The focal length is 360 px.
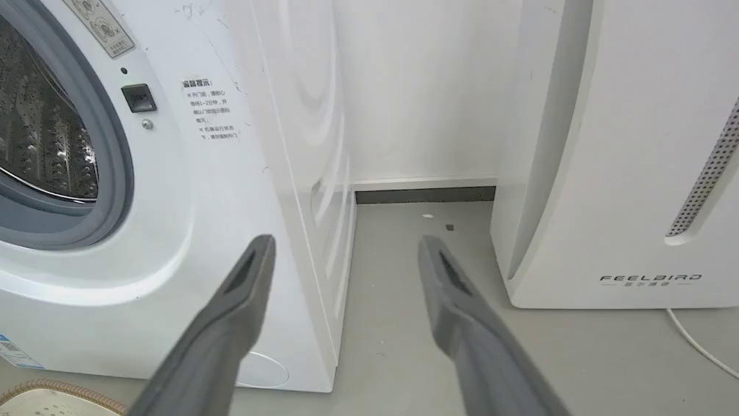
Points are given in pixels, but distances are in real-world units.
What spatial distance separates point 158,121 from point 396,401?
498 mm

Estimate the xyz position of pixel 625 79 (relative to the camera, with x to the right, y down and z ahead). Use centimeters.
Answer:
(25.9, -13.0, 38.6)

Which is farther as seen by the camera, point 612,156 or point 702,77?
point 612,156

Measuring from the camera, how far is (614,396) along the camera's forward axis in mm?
528

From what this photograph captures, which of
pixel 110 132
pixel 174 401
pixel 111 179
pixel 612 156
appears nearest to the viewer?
pixel 174 401

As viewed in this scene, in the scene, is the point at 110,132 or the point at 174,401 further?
the point at 110,132

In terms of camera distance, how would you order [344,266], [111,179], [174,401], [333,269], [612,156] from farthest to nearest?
[344,266] > [333,269] > [612,156] > [111,179] > [174,401]

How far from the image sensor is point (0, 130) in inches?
17.04

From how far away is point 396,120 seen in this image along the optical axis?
32.04 inches

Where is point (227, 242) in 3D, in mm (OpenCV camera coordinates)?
(-139, 33, 343)

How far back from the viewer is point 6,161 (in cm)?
45.2

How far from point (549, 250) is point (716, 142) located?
22.2 cm

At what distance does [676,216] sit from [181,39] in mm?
591

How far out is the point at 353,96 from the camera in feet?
2.585

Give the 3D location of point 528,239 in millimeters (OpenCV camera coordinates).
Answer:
(249, 49, 584)

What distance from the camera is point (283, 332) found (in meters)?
0.436

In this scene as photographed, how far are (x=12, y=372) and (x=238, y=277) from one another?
0.897 m

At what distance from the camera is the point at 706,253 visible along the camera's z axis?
0.524 metres

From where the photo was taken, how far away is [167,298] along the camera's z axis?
15.96 inches

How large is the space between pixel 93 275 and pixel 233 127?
12.89 inches

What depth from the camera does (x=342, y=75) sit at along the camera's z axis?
76.0cm

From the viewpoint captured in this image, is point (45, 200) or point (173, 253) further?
point (45, 200)

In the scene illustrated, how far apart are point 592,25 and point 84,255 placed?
613 mm
